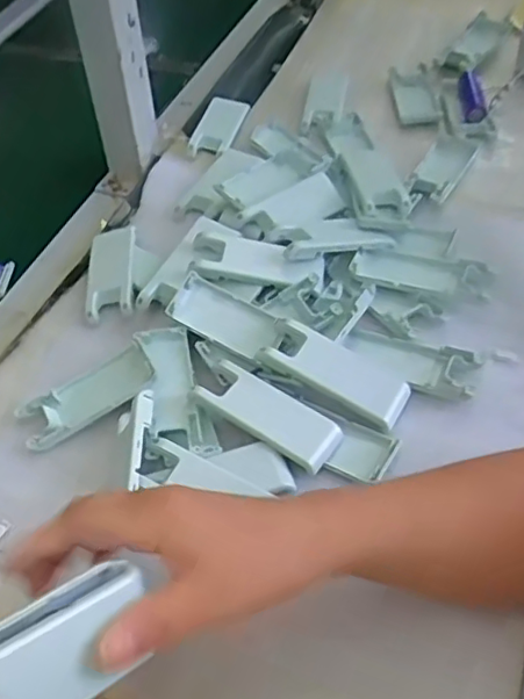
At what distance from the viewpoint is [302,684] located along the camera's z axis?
356mm

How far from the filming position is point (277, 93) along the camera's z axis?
78.2 centimetres

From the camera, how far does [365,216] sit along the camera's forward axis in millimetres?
554

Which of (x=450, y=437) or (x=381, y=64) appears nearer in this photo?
(x=450, y=437)

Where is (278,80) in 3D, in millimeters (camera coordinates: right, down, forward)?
(14, -286, 777)

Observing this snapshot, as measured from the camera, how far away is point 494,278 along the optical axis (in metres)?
0.531

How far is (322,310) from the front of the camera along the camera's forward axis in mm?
507

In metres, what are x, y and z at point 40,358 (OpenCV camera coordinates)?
(-0.170, 0.007, 0.505)

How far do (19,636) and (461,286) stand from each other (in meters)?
0.403

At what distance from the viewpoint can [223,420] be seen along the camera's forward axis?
0.458m

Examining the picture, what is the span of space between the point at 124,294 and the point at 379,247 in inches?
7.96

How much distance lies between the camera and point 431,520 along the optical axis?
1.114 ft

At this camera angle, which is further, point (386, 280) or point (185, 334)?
point (386, 280)

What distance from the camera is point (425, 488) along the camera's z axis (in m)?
0.348

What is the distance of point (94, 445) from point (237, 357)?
119 mm

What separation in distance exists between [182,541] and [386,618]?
15.6cm

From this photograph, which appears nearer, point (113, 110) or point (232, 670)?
point (232, 670)

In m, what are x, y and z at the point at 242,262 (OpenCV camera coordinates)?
(-0.016, -0.064, 0.523)

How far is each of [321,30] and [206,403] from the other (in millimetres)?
547

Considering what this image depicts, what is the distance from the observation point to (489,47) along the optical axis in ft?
2.434

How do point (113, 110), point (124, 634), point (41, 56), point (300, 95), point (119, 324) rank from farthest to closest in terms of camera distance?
1. point (41, 56)
2. point (300, 95)
3. point (113, 110)
4. point (119, 324)
5. point (124, 634)

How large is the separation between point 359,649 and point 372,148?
43.7 cm

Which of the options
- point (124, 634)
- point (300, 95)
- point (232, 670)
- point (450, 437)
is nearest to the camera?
point (124, 634)
